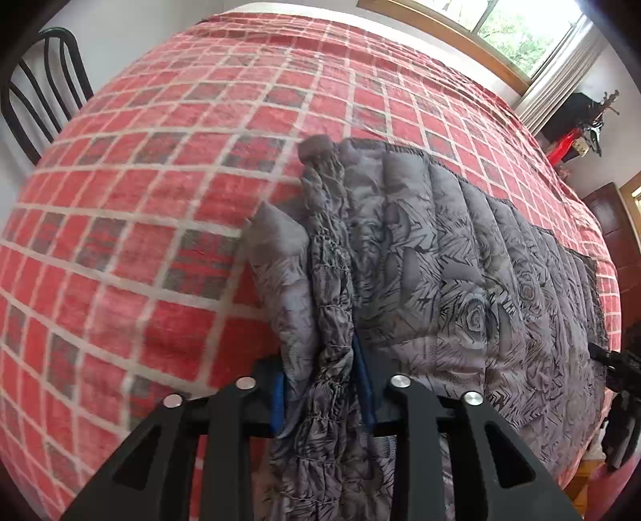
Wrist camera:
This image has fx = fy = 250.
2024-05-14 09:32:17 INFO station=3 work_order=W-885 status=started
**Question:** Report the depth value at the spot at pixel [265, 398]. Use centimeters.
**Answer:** Estimated at 7.3 cm.

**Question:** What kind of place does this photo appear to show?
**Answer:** It looks like a bedroom, with a bed near a window.

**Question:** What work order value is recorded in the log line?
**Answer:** W-885

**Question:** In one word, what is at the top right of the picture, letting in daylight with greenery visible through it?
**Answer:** Window

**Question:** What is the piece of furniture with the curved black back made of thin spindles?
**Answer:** A chair

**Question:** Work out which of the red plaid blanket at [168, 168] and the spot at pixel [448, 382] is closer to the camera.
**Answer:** The spot at pixel [448, 382].

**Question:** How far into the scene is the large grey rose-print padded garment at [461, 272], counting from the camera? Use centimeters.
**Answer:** It's 12.2 cm away.

